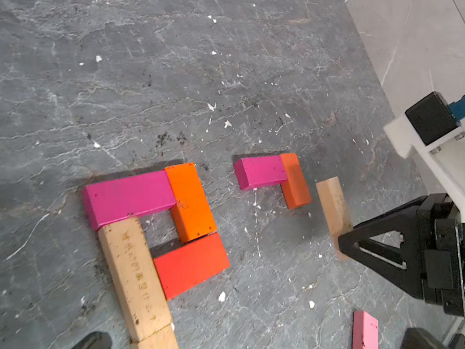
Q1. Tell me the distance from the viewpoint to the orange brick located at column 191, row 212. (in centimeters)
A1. 24.2 cm

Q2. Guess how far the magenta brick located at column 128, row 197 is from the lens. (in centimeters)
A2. 21.4 cm

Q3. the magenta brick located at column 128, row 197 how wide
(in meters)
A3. 0.027 m

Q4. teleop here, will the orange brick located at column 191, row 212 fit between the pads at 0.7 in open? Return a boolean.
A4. false

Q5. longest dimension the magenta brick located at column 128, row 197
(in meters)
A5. 0.060 m

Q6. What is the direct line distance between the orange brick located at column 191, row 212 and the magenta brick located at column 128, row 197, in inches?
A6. 1.9 in

